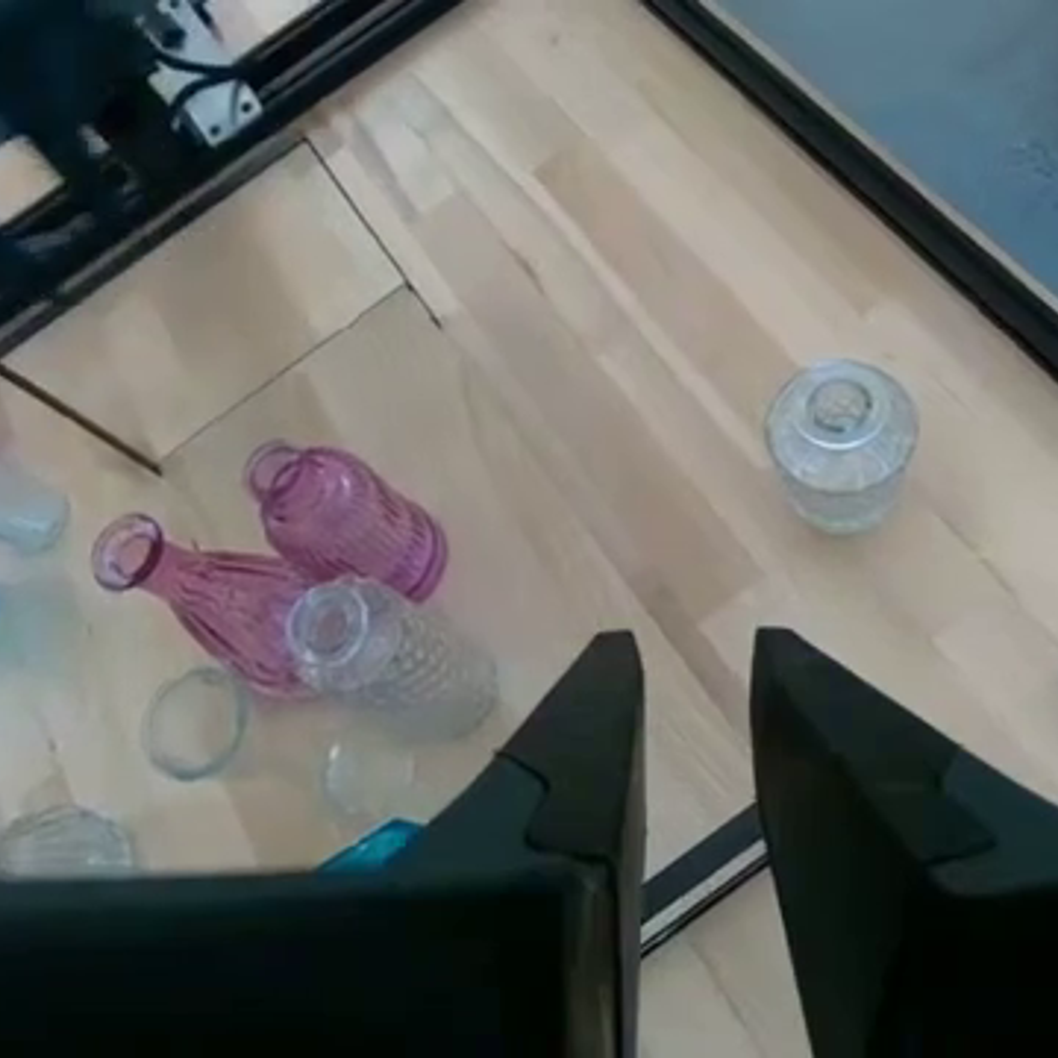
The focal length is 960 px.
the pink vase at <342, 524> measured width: 5.9 centimetres
